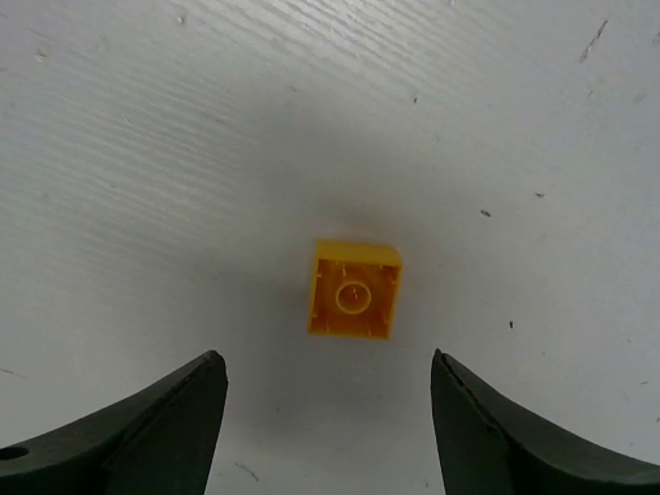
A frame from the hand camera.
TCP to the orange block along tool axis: 4 cm
